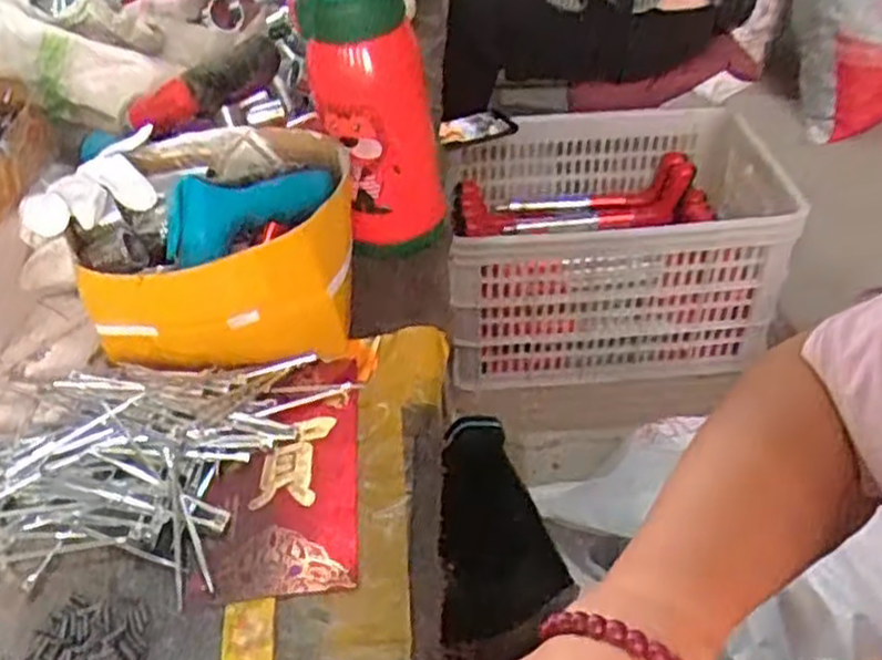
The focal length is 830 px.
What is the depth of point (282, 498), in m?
0.469
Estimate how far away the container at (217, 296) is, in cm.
54.9
